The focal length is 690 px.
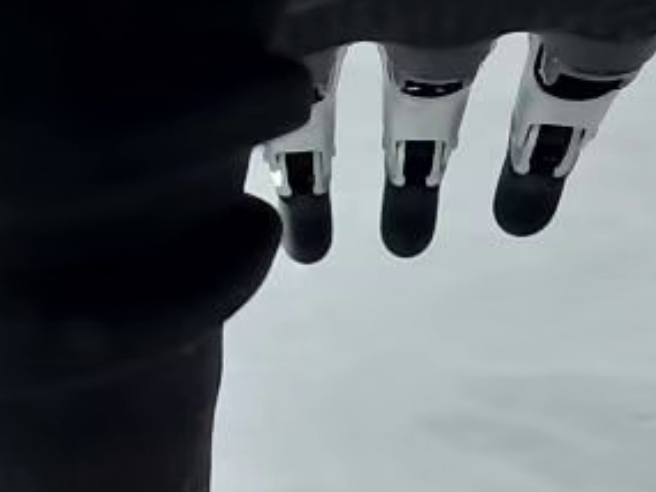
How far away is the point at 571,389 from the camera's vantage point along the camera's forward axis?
0.23m

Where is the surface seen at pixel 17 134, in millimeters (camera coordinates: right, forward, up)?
(-20, 48, 7)

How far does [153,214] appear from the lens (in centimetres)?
5.5

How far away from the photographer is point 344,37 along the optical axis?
7.5cm

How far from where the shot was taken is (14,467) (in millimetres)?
58

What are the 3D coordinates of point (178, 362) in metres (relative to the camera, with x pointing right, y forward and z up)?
(-0.014, 0.064, -0.011)

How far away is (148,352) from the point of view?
5.9 centimetres

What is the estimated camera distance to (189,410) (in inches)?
2.67

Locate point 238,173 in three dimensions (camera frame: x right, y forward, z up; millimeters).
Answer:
(-8, 62, 6)

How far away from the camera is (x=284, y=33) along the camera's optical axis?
0.211ft

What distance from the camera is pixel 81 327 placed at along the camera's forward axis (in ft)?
0.18

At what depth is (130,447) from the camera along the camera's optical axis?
0.205ft
